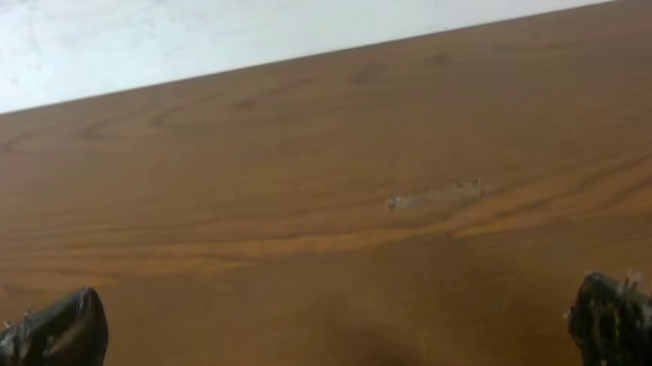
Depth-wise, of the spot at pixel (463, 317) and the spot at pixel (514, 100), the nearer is the spot at pixel (463, 317).
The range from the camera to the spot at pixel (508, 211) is 33 centimetres.
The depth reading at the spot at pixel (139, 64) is 61 centimetres.
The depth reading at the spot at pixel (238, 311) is 31 centimetres.
